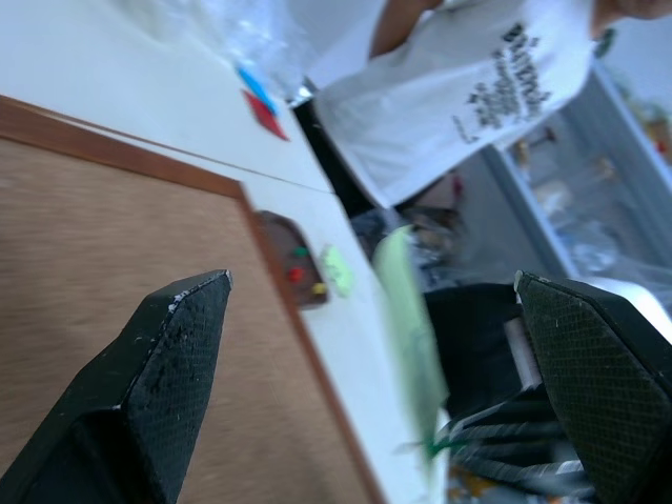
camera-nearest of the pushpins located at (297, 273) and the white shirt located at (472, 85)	The pushpins.
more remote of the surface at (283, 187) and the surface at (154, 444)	The surface at (283, 187).
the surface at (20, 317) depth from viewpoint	13 cm.
